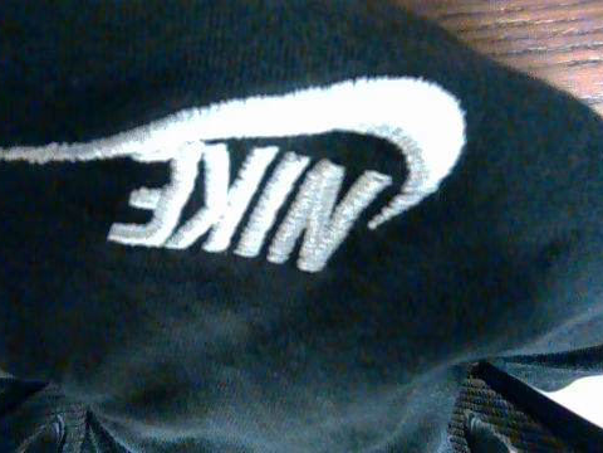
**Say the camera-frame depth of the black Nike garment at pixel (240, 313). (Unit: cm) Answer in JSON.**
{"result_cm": 7.4}

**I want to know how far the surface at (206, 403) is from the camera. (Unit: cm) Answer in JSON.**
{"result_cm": 7.6}

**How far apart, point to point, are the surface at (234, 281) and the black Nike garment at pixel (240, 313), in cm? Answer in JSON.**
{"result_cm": 0.6}

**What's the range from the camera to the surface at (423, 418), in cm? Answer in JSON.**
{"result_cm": 9.1}

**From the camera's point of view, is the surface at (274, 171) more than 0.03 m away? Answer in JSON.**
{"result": true}

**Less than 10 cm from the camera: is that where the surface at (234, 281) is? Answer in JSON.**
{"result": true}

